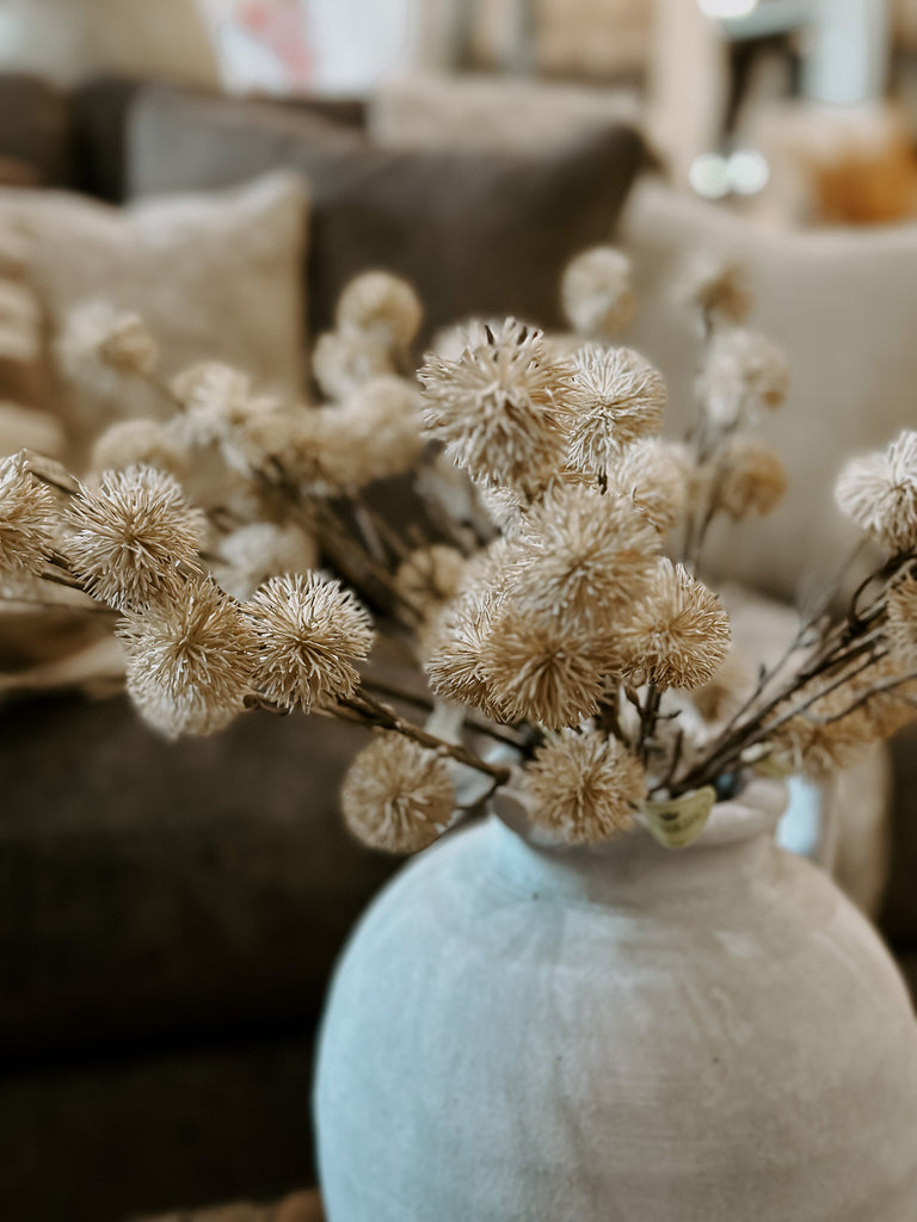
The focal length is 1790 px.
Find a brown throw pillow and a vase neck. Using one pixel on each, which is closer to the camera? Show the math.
Brown throw pillow: at (400, 202), depth ≈ 178.7 cm
Vase neck: at (638, 862), depth ≈ 73.1 cm
Compare the depths: 73.1 < 178.7
Answer: vase neck
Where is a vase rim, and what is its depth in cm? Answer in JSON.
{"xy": [715, 829], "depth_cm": 72.6}
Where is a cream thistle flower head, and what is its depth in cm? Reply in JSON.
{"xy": [499, 408], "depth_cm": 54.8}
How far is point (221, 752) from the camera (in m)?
1.416
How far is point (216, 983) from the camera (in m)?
1.374
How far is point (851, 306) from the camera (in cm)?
165.7
